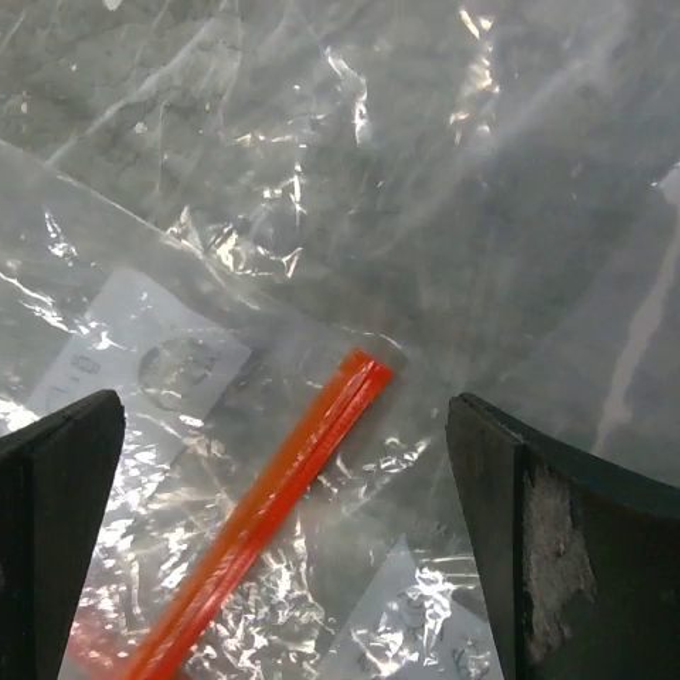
Query: How far left/right must the TCP travel to sit in line with the white label seen at column 145, row 347 in cm? A rough figure will do.
Result: Estimate: 5 cm to the left.
Query: How far left/right must the TCP travel to sit in line with the strip seen at column 359, row 378 in cm? A rough figure will do.
Result: Estimate: 2 cm to the right.
Query: What is the depth gap between the gripper fingertips and the white label seen at column 145, row 347, along the approach direction only in cm? A rough figure will do.
Result: Roughly 3 cm.
